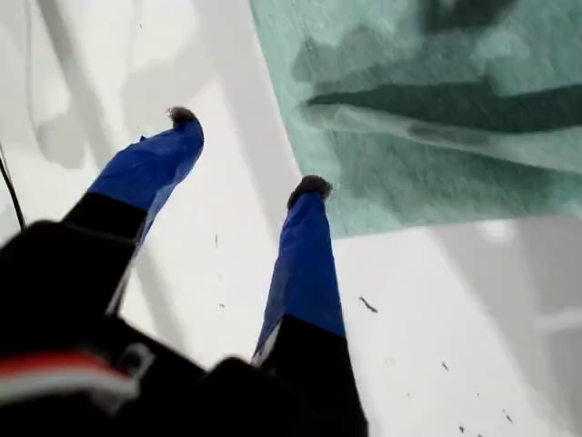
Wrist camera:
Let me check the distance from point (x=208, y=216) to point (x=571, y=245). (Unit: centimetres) 20.0 centimetres
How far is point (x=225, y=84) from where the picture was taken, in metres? 0.240 metres
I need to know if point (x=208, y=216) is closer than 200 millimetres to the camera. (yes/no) no
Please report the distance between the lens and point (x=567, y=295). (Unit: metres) 0.173 metres
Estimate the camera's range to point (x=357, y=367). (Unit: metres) 0.251 metres
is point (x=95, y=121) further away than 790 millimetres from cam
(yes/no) no
